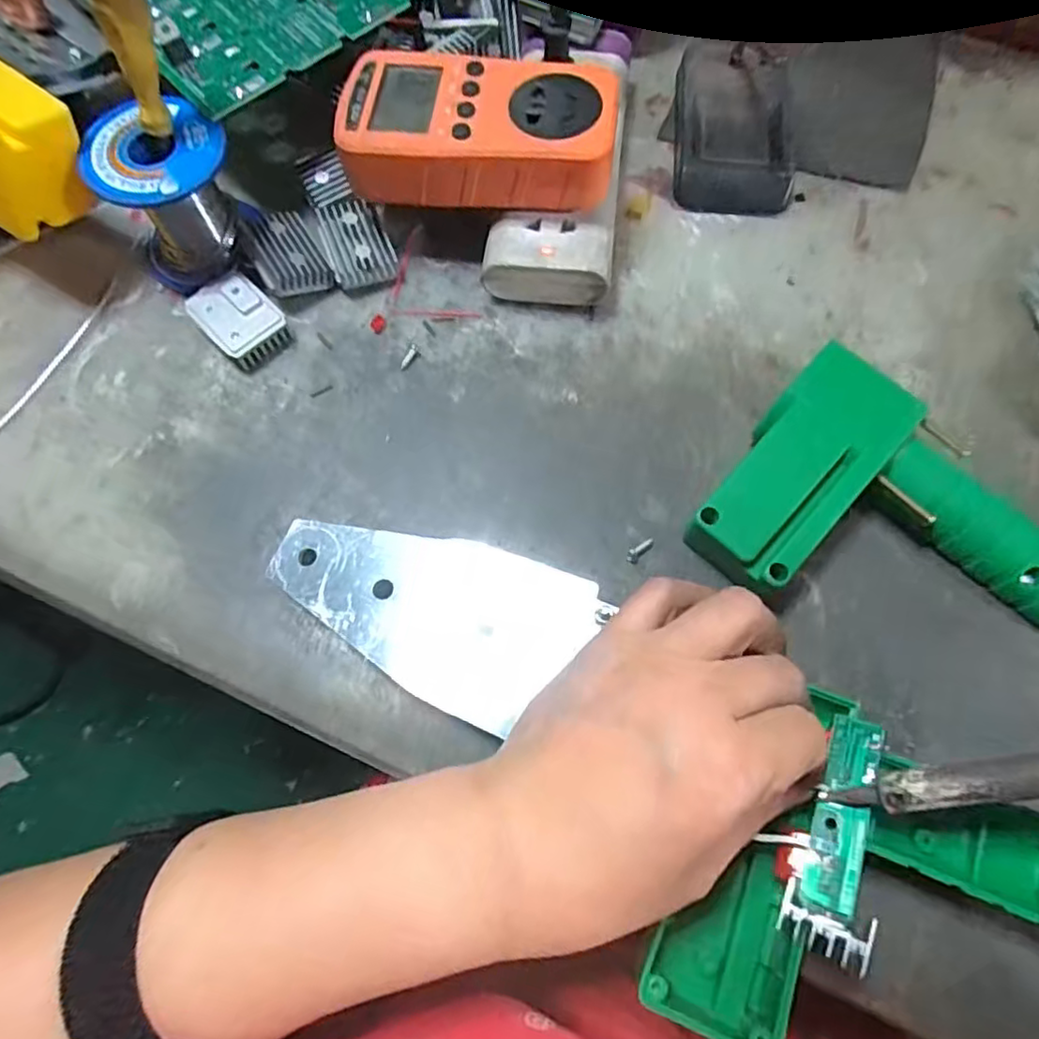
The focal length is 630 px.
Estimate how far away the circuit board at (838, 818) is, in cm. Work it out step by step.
Edge pixels: (859, 719), (824, 913)
Actual size ≈ 6.7 cm
Size in pixels = sqrt((859 - 824)^2 + (913 - 719)^2) = 197 px
Depth = focal length * actual size / size in pixels = 630 * 6.7 / 197 = 21.4 cm
